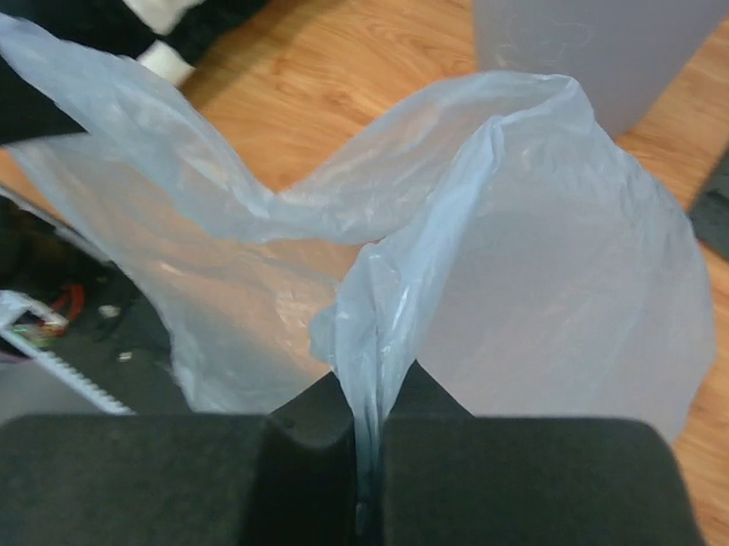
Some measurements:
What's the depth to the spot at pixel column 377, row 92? The spot at pixel column 377, row 92 is at a depth of 21.5 in.
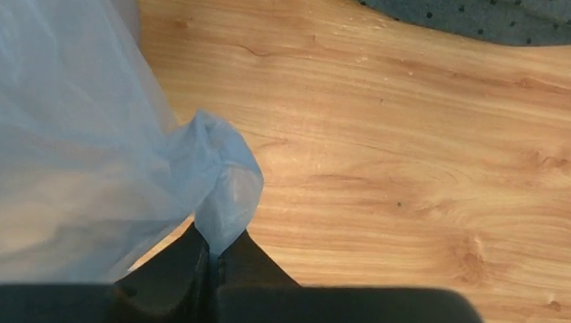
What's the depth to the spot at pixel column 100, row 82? The spot at pixel column 100, row 82 is at a depth of 8.7 in.
